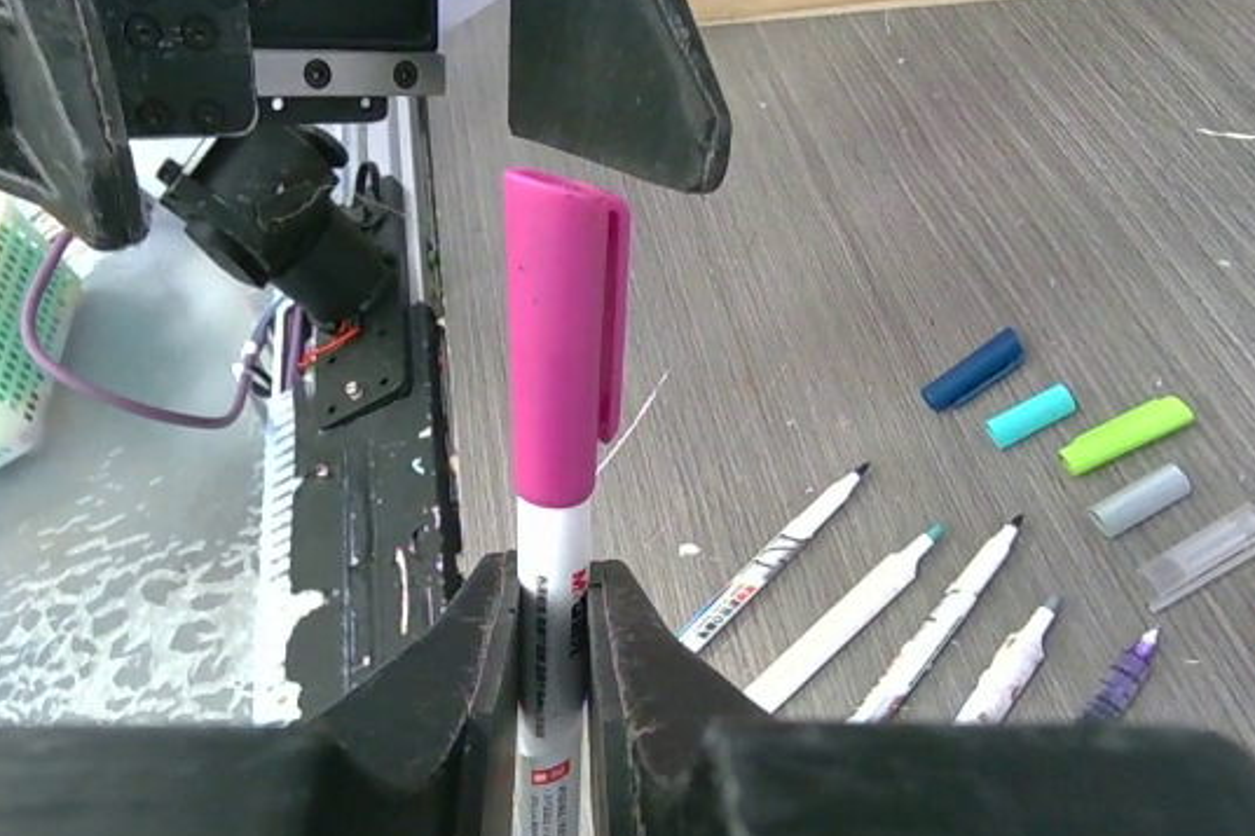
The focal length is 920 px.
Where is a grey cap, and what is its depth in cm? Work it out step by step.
Pixel: (1146, 497)
Edges: (1096, 525), (1183, 475)
Size in pixels = √((1183 − 1096)² + (525 − 475)²) = 100 px
Real size ≈ 3.2 cm
Depth = focal length × real size / size in pixels = 920 × 3.2 / 100 = 29.4 cm
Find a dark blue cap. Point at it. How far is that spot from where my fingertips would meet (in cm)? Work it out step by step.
Where the fingertips would meet: at (554, 577), depth ≈ 14.9 cm
Dark blue cap: at (993, 361), depth ≈ 35.6 cm
Forward = object depth − fingertip depth = 35.6 − 14.9 = 20.7 cm
Right of the fingertips ≈ 16.8 cm
Down from the fingertips ≈ -5.9 cm
Straight-line distance = √(forward² + right² + down²) = √(20.7² + 16.8² + (-5.9)²) = 27.3 cm
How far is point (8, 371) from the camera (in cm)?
71.8
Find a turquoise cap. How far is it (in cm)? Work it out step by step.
Pixel: (1052, 403)
Edges: (990, 437), (1071, 395)
Size in pixels = √((1071 − 990)² + (437 − 395)²) = 91 px
Real size ≈ 3.2 cm
Depth = focal length × real size / size in pixels = 920 × 3.2 / 91 = 32.4 cm
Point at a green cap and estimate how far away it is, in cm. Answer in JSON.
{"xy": [1155, 420], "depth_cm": 31.6}
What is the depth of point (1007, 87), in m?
0.422
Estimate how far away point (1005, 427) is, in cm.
34.2
